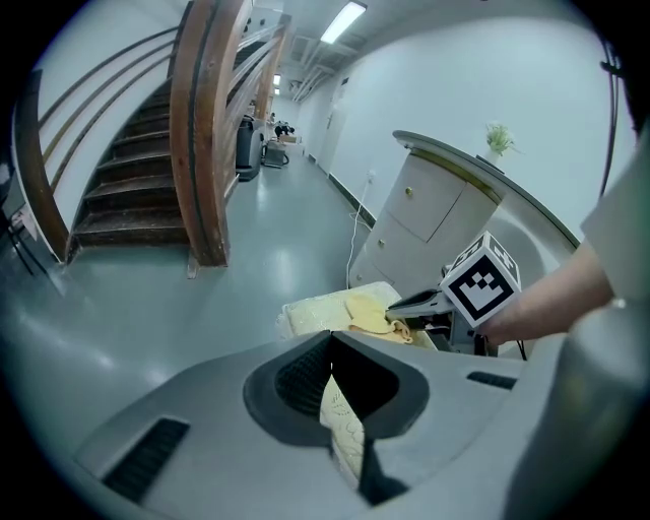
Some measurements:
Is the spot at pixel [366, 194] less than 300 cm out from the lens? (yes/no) Yes
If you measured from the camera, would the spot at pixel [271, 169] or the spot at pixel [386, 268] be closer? spot at pixel [386, 268]
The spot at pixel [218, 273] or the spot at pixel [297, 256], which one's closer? spot at pixel [218, 273]
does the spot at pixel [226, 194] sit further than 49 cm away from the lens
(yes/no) Yes
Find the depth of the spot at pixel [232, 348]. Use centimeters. 47.9
